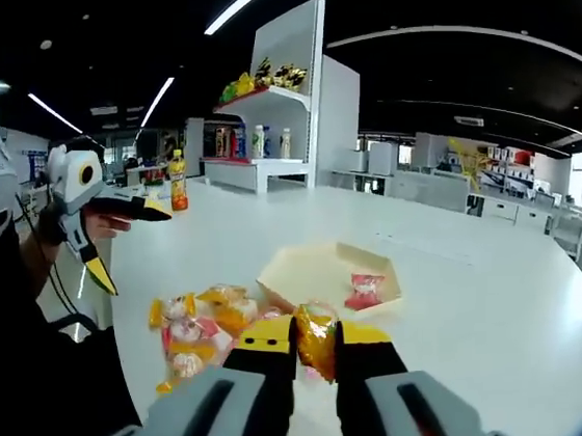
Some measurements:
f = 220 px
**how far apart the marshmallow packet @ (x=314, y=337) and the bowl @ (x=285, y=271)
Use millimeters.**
Roughly 262 millimeters.

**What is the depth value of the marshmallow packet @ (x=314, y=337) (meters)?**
The depth is 0.091 meters.

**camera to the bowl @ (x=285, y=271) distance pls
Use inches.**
13.8 inches from the camera.

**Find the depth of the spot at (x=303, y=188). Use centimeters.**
Roughly 126.3 centimeters.

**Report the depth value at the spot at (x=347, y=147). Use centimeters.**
About 324.9 centimeters from the camera.

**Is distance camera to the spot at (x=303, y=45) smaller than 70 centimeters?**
no

